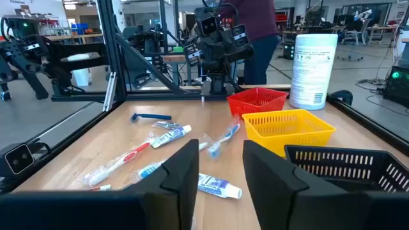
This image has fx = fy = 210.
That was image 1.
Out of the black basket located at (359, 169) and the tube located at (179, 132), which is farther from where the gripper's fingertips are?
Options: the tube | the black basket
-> the tube
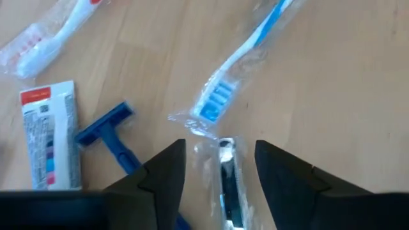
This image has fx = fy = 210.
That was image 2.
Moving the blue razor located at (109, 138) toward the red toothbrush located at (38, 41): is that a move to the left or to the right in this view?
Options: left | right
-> left
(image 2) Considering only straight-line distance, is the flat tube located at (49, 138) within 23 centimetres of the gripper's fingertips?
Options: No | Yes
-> Yes
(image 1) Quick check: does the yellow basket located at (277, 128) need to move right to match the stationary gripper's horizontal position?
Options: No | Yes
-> No
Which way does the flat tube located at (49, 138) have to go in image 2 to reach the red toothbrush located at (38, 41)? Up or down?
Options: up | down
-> up
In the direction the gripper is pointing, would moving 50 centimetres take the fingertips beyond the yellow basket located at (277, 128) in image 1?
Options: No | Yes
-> Yes
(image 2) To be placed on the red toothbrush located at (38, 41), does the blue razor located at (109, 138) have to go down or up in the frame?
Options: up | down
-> up
